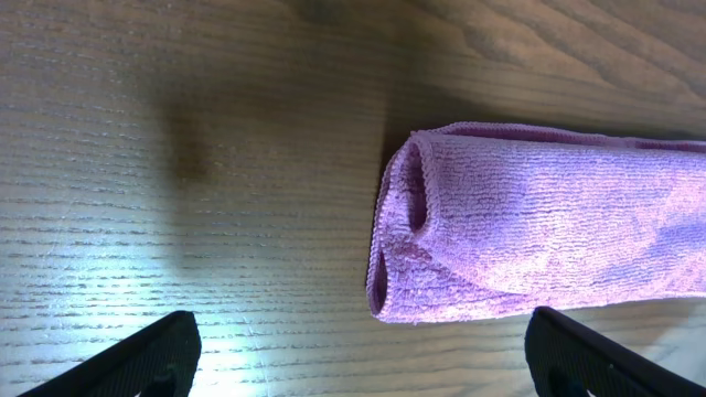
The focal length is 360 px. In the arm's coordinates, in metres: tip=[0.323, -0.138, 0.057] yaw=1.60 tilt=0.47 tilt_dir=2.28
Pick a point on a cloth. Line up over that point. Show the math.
Cloth: pixel (535, 216)
Going straight down, the gripper lands at: (297, 251)
Error right in the image ≈ 0.091 m
Error up in the image ≈ 0.018 m
Image right, in the arm's axes = (cos(yaw), sin(yaw)) = (cos(1.60), sin(1.60)) = (-0.029, 1.000)
Image up, in the arm's axes = (-sin(yaw), cos(yaw)) = (-1.000, -0.029)
Move = error right × image right + error up × image up = 0.091 × (-0.029, 1.000) + 0.018 × (-1.000, -0.029) = (-0.021, 0.090) m
Goal = tip + move = (0.323, -0.138) + (-0.021, 0.090) = (0.302, -0.048) m
Length of the move = √((-0.021)² + 0.090²) = 0.092 m
Lined up before the move (within 0.02 m)? 0.092 ≥ 0.02, so no
